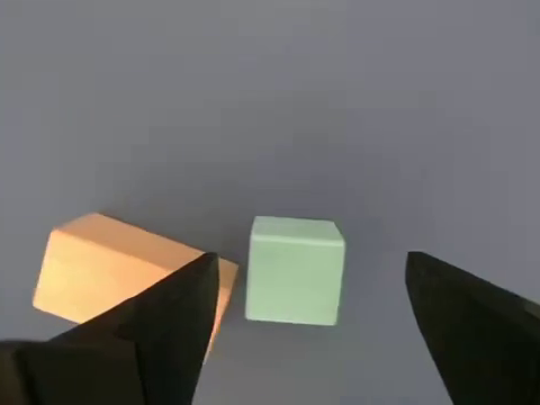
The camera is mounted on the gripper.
[request] Where in the image can you see the mint-teal cube?
[reply] (x=296, y=270)
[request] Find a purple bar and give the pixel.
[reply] I can't tell, because I don't see any purple bar.
[request] How far into the scene is the salmon-orange block at pixel (x=118, y=279), counting from the camera?
[reply] The estimated depth of the salmon-orange block at pixel (x=118, y=279) from the camera is 11.7 cm.
[request] Does point (x=53, y=105) fall at a range of less than 8 cm from the camera? Answer yes or no.
[reply] no
